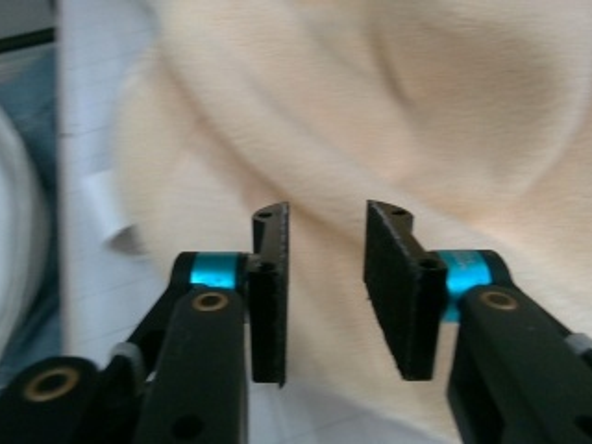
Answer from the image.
**Question:** Please determine how far apart pixel column 319, row 385 and pixel column 428, row 361 are. Measure in cm. Answer in JSON.
**Answer:** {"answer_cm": 7.3}

**Question:** How far from the camera would you say pixel column 319, row 385 is (cm)? Answer in JSON.
**Answer:** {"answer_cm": 14.5}

**Question:** Which is the far one, pixel column 587, row 280 or pixel column 86, row 63? Answer in JSON.
**Answer:** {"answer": "pixel column 86, row 63"}

**Question:** If you measured from the camera, would pixel column 160, row 426 or pixel column 428, row 361 be closer? Answer in JSON.
**Answer:** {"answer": "pixel column 160, row 426"}

**Question:** From this vantage point, how far off is pixel column 185, row 293 (cm)? Answer in JSON.
**Answer:** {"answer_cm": 7.5}

**Question:** Find the distance between pixel column 71, row 339 and the camera. Measure in cm. Answer in JSON.
**Answer:** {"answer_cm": 16.0}

**Question:** I need the actual distance from pixel column 71, row 339 to pixel column 185, row 293, not the on-screen one. Measure in cm. Answer in JSON.
**Answer:** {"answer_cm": 11.6}

